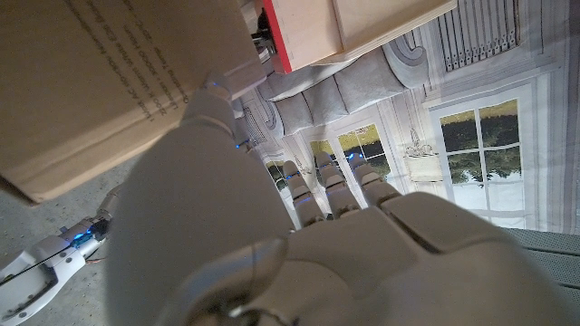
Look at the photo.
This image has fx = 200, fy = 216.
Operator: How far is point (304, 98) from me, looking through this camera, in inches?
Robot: The depth is 34.2 in.
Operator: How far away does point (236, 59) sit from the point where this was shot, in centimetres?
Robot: The camera is 14.8 cm from point (236, 59).
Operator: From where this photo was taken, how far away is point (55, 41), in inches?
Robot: About 3.9 in from the camera.
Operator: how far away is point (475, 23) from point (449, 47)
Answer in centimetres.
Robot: Approximately 6.0 cm.
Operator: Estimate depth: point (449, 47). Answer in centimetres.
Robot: I'd say 53.2 cm.
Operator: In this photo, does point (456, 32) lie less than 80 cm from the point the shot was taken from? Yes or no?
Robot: yes
